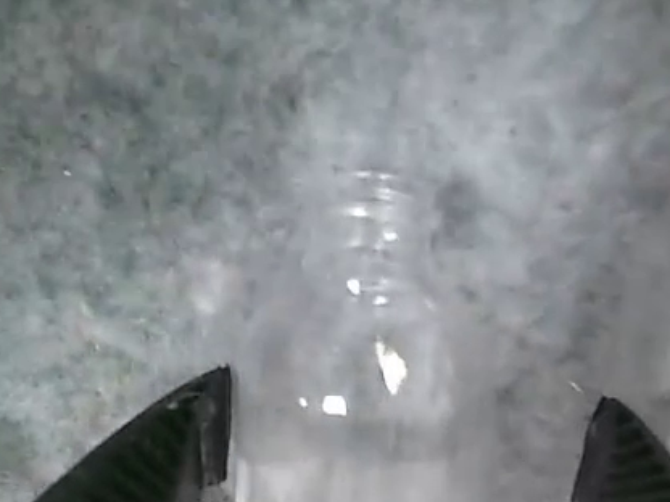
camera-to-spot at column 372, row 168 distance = 13.4 cm
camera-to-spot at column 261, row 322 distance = 13.9 cm
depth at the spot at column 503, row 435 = 16.0 cm
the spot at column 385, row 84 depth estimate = 12.8 cm
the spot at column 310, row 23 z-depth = 12.3 cm
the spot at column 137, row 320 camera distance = 14.3 cm
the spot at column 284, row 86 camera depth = 12.7 cm
